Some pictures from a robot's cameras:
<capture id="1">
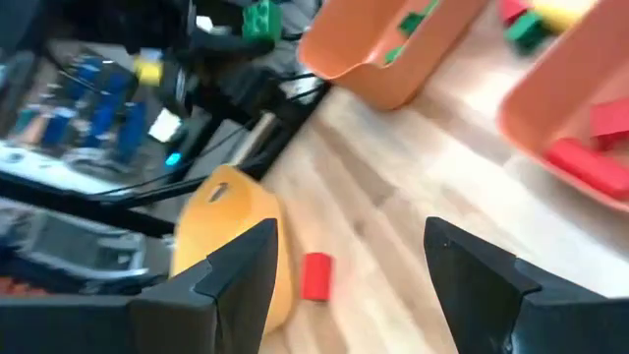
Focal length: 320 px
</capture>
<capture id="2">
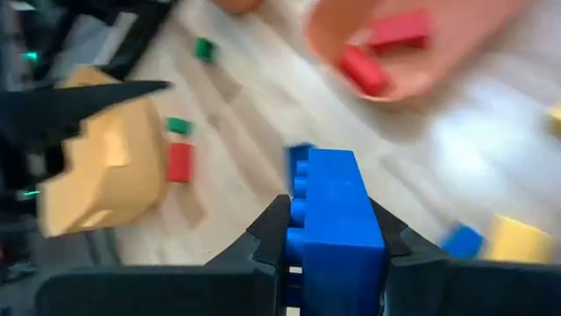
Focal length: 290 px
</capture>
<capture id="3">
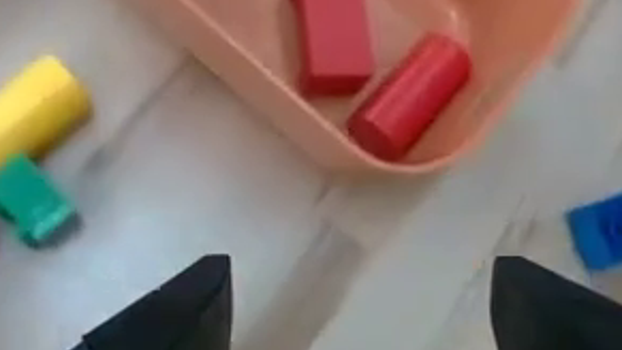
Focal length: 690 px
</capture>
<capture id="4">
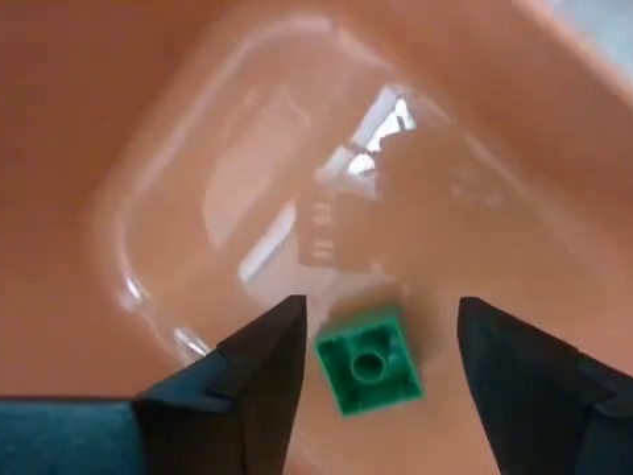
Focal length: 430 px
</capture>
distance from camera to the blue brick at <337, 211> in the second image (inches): 3.0
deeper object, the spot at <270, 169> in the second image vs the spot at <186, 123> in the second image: spot at <186, 123> in the second image
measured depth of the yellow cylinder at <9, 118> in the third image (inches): 10.9
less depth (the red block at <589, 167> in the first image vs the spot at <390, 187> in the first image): red block at <589, 167> in the first image
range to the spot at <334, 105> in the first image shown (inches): 23.6
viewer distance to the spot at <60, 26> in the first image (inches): 9.7
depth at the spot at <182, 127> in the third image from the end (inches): 18.9
